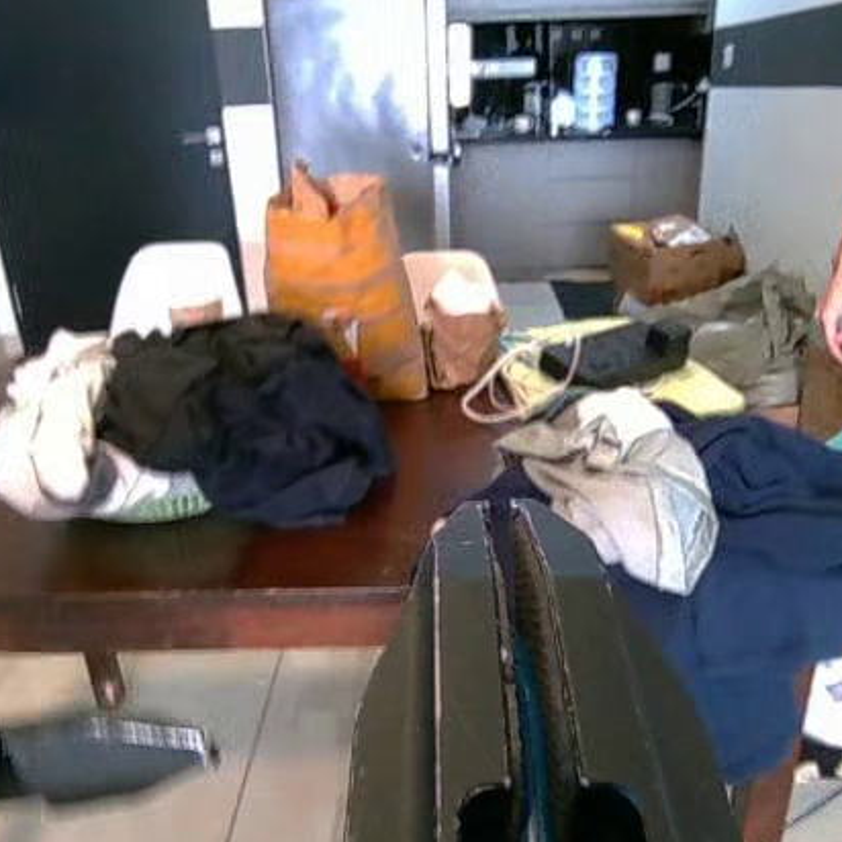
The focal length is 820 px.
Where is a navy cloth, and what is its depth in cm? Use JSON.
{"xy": [798, 581], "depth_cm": 63.5}
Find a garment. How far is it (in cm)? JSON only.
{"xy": [244, 403], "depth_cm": 77.2}
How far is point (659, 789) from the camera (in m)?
0.065
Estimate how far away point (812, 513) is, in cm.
63.9
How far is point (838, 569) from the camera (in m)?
0.642
